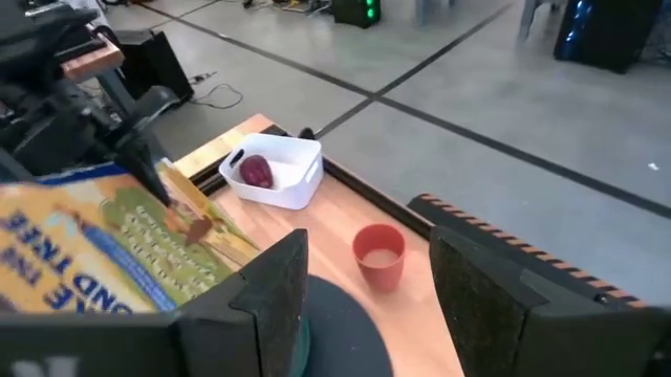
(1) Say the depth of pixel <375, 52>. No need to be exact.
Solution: approx. 118 in
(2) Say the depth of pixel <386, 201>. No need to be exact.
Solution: approx. 26 in
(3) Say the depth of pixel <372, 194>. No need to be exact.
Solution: approx. 27 in
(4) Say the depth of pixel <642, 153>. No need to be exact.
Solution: approx. 65 in
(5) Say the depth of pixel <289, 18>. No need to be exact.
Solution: approx. 158 in
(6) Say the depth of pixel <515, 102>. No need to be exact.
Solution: approx. 83 in
